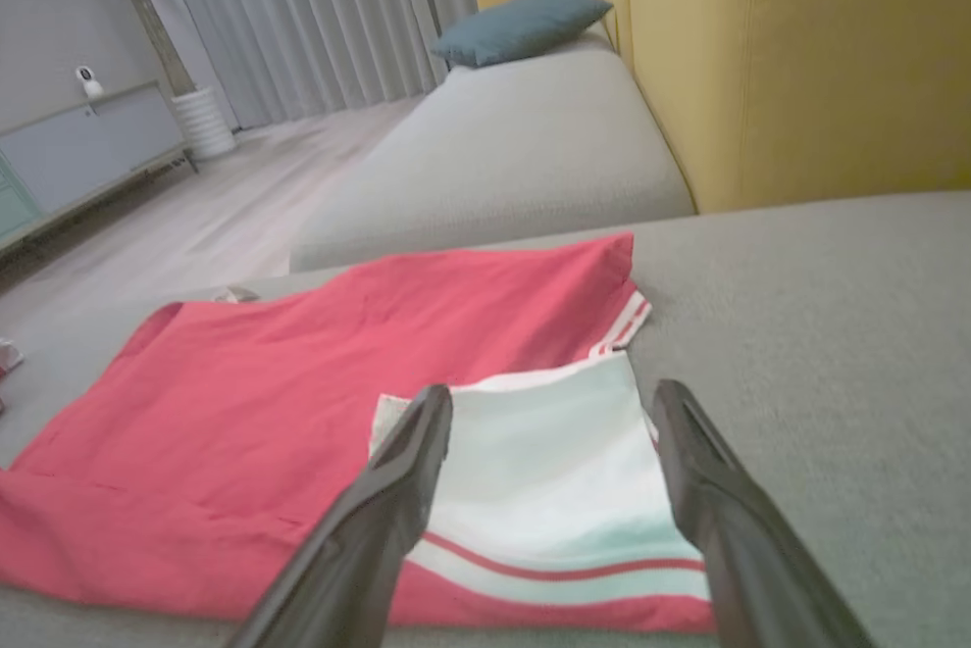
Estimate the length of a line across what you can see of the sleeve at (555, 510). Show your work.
Actual span ≈ 11.4 cm
Edge pixels: (552, 625), (560, 367)
Span in the image = √((560 - 552)² + (625 - 367)²) = 258 px
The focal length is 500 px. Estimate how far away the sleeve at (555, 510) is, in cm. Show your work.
Distance from the camera = focal length · actual span / span in the image = 500 · 11.4 / 258 = 22.1 cm
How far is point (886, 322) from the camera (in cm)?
28.0
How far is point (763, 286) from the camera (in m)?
0.325
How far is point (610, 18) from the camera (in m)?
1.689
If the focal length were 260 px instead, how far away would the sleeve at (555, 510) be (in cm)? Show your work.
Distance from the camera = focal length · actual span / span in the image = 260 · 11.4 / 258 = 11.5 cm
